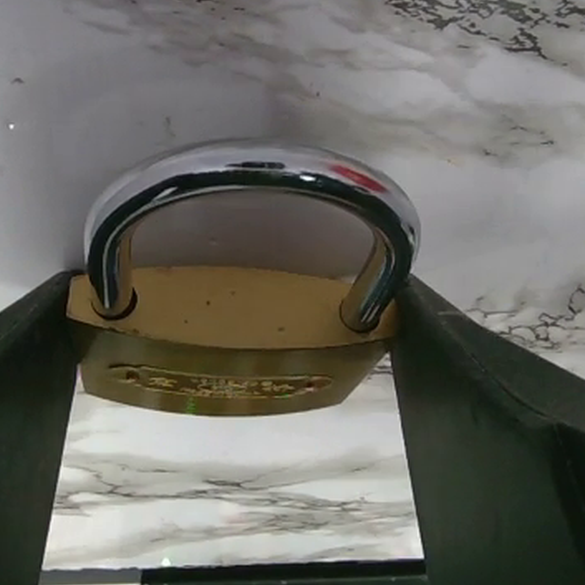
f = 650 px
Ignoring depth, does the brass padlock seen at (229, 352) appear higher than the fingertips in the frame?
no
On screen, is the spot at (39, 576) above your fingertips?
no
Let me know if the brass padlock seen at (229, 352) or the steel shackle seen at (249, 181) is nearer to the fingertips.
the brass padlock
